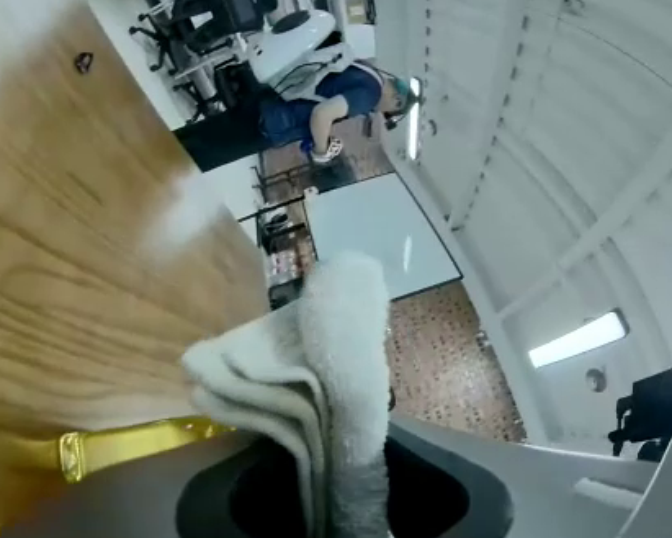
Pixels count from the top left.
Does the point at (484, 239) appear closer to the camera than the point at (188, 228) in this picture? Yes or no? No
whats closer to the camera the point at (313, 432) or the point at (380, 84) The point at (313, 432)
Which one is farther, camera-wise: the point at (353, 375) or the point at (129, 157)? The point at (129, 157)
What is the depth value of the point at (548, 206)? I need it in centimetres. 187.5 centimeters
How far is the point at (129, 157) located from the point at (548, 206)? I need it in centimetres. 281.4 centimeters
